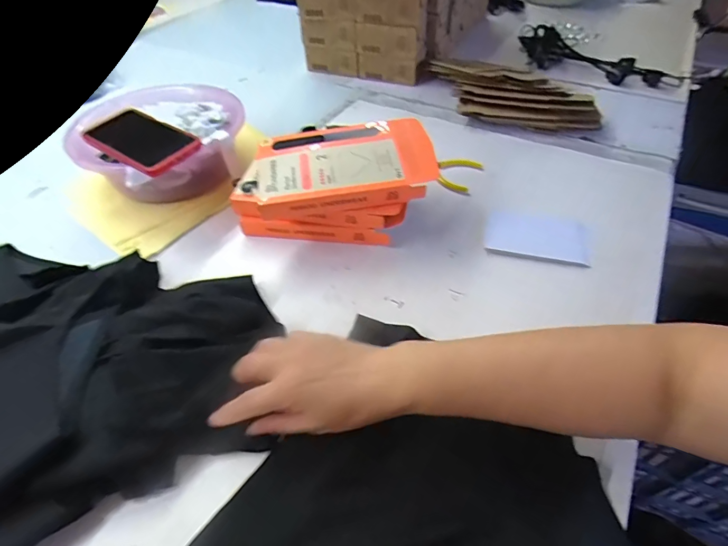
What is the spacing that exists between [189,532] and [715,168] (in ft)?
4.45

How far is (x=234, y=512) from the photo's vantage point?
12.89 inches

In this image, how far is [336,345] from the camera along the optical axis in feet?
1.11

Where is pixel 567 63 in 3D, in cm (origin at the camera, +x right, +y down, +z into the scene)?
(43.3, -44.8, 88.7)

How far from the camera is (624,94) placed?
801 millimetres

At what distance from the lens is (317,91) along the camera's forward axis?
0.90m

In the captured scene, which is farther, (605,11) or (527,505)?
(605,11)

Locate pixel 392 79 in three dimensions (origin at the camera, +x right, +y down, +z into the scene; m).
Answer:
(0.058, -0.397, 0.853)

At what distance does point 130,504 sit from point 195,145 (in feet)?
1.29

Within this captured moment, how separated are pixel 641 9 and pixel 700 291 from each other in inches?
30.89

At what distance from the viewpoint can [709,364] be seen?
26.3 cm

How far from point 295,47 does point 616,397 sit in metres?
0.90

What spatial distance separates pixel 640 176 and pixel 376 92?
1.601 feet

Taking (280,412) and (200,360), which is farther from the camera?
(200,360)

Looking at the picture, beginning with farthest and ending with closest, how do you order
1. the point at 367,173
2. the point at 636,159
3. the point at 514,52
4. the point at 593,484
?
the point at 514,52 → the point at 636,159 → the point at 367,173 → the point at 593,484

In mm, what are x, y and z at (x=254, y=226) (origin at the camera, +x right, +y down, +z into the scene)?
(-140, -59, 529)

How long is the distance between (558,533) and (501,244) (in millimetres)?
306

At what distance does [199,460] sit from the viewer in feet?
1.15

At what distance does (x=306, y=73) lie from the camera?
0.90 m

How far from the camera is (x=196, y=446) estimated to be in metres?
0.35

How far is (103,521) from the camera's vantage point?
1.056ft

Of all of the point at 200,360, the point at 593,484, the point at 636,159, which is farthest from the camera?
the point at 636,159

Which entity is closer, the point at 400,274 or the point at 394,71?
the point at 400,274
